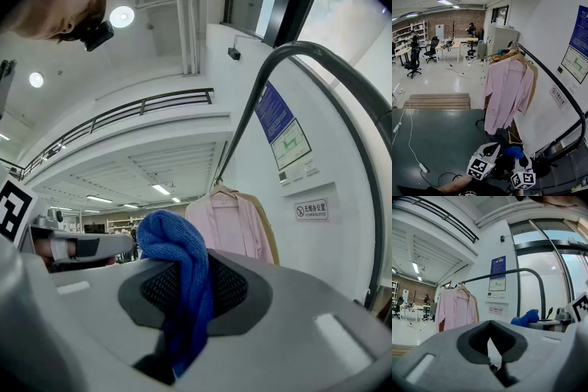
Estimate how far from the lens the spot at pixel [279, 201] is.
Looks like 0.76 metres.
Estimate how far from the lens the bunched blue fuzzy cloth at pixel [173, 240] is.
Looks like 0.08 metres.
Estimate how far from the lens the spot at pixel [96, 148] is.
Looks like 1.45 metres.
Estimate how far from the lens the spot at pixel [216, 187] is.
Looks like 0.75 metres.
Estimate how far from the lens the spot at pixel [221, 138] is.
Looks like 1.57 metres.
